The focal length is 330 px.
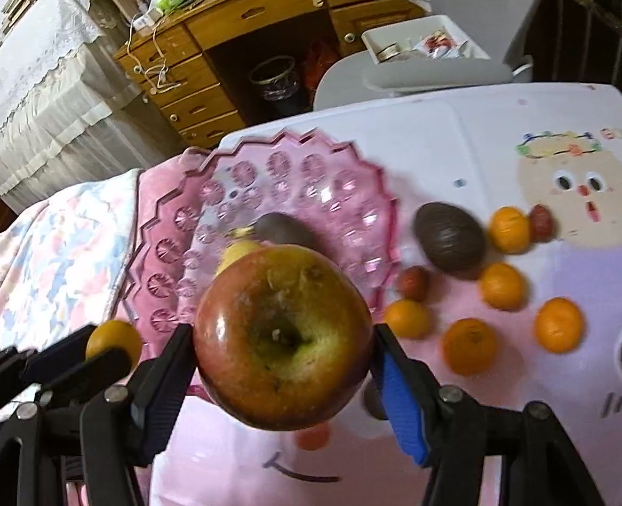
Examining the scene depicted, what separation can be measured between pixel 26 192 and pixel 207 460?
212.7 cm

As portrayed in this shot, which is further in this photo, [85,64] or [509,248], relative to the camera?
[85,64]

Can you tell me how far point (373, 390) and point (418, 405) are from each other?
196 millimetres

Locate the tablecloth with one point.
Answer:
(574, 435)

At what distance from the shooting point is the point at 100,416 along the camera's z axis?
2.33 inches

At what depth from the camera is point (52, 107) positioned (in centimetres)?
101.1

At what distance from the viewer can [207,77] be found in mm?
1108

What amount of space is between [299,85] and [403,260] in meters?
1.349

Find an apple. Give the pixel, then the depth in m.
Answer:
[284,337], 0.096 m

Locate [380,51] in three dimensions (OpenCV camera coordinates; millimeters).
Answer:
(196, -533, 739)

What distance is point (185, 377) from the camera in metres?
0.096

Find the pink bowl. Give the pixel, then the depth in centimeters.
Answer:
(281, 174), 34.8 centimeters

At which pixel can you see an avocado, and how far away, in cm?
[449, 239], 24.3 cm

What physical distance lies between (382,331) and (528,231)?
21.8cm

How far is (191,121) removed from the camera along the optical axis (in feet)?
4.275

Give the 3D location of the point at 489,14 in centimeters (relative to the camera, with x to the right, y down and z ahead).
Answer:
(35.1, -44.0, 42.2)

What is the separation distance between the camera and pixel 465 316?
0.837 feet

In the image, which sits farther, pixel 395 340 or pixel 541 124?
pixel 541 124

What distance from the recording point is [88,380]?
0.117 metres

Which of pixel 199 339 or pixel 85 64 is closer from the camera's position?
pixel 199 339

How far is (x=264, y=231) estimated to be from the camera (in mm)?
331
